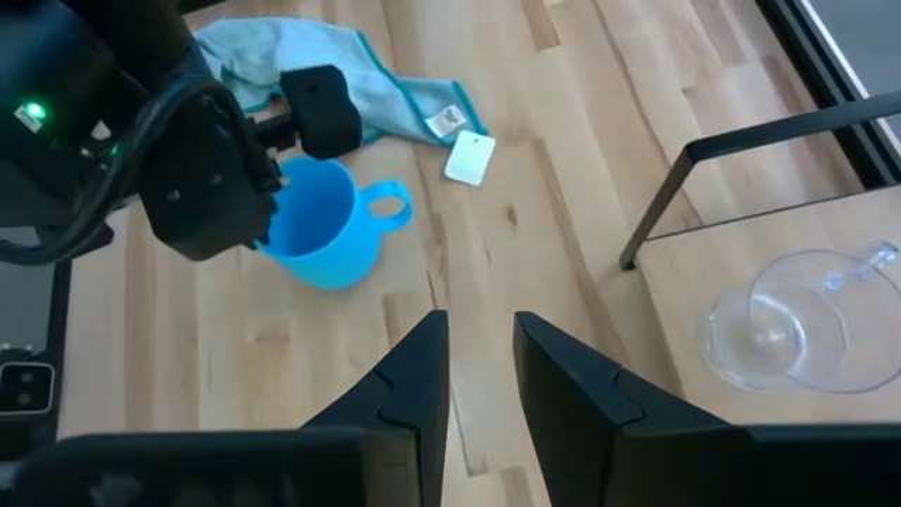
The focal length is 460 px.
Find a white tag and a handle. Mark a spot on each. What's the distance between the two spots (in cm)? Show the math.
White tag: pixel (473, 148), depth: about 42.9 cm
Handle: pixel (389, 223), depth: about 39.2 cm
Gap in the image plane: about 10.3 cm
Depth gap = 42.9 - 39.2 = 3.7 cm
Distance = sqrt(gap in the image plane^2 + depth gap^2) = sqrt(10.3^2 + 3.7^2) = 10.9 cm
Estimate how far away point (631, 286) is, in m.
0.371
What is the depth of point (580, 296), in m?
0.375
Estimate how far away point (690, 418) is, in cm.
6.2
